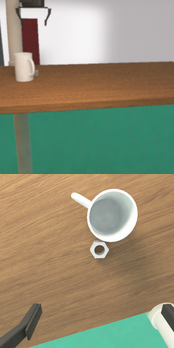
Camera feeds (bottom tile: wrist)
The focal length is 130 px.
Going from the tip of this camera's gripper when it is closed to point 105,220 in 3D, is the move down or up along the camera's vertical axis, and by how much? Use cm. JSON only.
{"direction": "up", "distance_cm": 13.3}

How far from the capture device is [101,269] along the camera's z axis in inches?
13.65

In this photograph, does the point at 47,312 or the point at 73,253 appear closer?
the point at 73,253

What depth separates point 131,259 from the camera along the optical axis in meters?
0.336

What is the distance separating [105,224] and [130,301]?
232 mm

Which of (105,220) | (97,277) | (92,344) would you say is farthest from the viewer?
(92,344)

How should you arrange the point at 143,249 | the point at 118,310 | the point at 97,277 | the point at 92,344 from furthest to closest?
the point at 92,344
the point at 118,310
the point at 97,277
the point at 143,249

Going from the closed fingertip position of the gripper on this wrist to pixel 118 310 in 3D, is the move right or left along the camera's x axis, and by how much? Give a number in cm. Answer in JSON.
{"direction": "right", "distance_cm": 8.2}

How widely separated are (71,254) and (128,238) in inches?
5.72

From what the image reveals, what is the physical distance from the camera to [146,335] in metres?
1.675

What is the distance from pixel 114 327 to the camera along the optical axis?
1.632 m

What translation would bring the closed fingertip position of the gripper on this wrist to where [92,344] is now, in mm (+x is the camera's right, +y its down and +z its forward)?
(68, 1058, 1622)

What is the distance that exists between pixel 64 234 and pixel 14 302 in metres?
0.253

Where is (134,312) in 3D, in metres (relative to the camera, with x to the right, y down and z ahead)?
(0.141, 0.154, 0.393)

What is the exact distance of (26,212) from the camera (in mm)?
299

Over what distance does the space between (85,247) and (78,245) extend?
19 mm

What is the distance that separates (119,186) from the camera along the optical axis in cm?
28.0

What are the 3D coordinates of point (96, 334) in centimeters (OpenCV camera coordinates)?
(11.6, 92.9, 167.3)

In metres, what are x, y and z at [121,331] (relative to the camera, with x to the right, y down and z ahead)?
(0.439, 0.883, 1.653)

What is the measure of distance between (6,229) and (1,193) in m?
0.075

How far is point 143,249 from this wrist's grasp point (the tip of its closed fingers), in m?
0.258

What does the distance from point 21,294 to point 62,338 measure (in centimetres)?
161.9

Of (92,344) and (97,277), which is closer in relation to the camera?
(97,277)

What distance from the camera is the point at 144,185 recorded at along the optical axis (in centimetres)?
27.9

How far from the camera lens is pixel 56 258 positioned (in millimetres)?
337

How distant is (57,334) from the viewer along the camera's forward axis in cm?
42.5

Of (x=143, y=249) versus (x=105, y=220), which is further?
(x=143, y=249)
